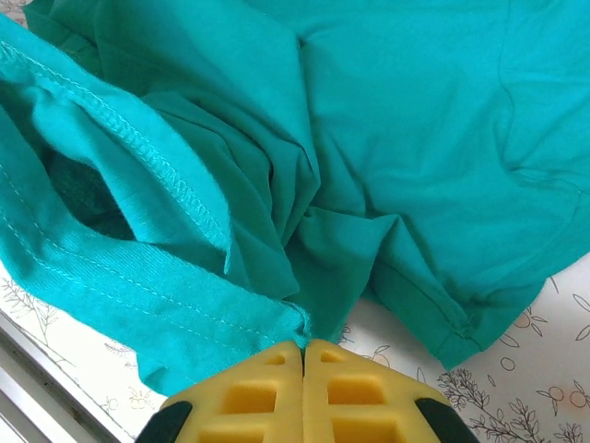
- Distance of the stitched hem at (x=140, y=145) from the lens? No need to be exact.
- about 10 centimeters
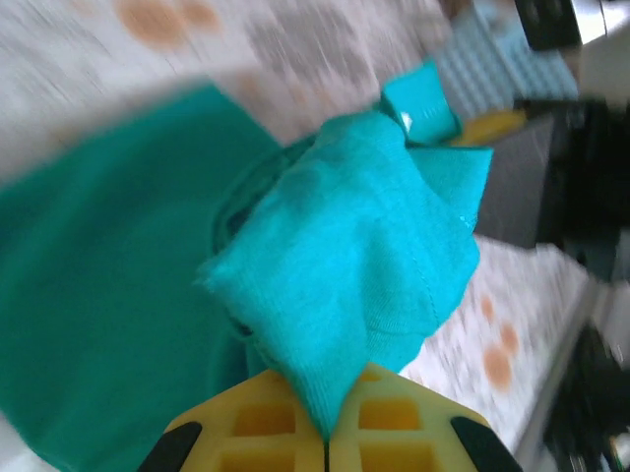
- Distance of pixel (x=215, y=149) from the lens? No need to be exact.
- about 26 centimeters
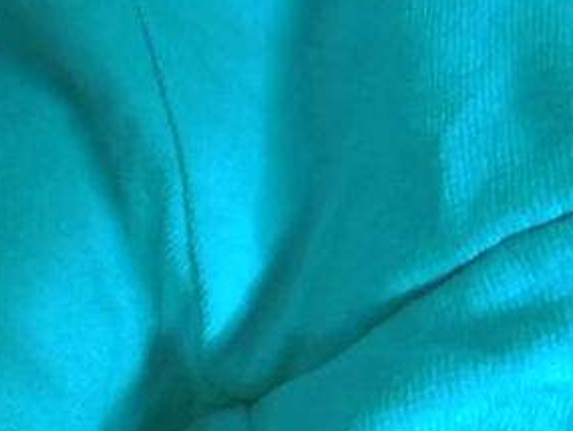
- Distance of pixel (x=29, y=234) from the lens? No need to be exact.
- about 8 centimeters
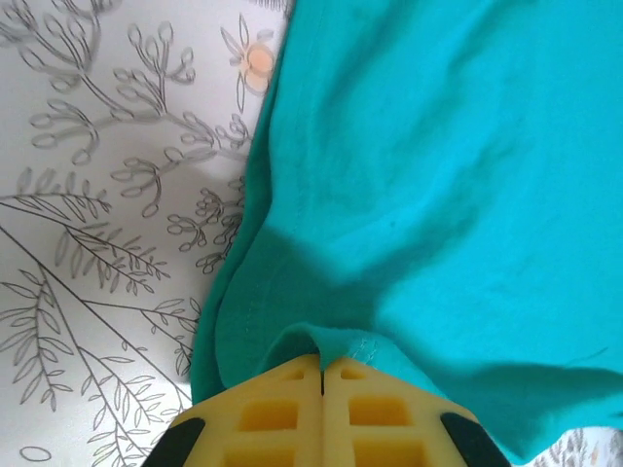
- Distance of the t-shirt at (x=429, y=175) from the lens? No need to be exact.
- about 17 centimeters
